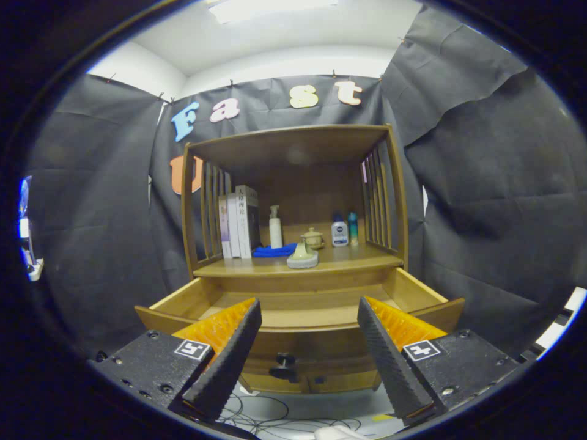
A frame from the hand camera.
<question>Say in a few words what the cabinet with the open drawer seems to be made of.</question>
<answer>Brown wood</answer>
<question>Please tell me the depth of the spot at <275, 227> as seen from the camera. (Unit: centimeters) Format: JSON</question>
<answer>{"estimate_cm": 75.6}</answer>
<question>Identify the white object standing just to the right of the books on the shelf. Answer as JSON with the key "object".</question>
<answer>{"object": "pump bottle"}</answer>
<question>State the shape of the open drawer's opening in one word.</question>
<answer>Rectangular</answer>
